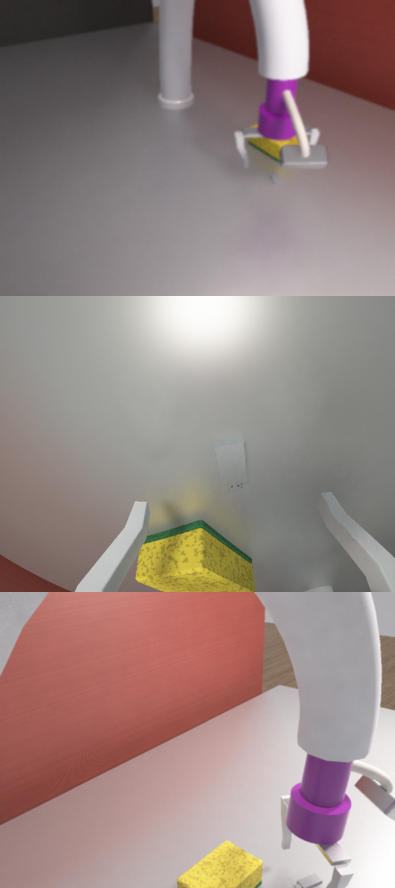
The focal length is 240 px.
depth of the sponge at column 196, row 564 (centimeters): 14.0
spatial distance the surface at column 150, row 493 to the surface at column 273, row 521 (centimeters): 9.6
the surface at column 230, row 563 depth (centimeters): 17.0
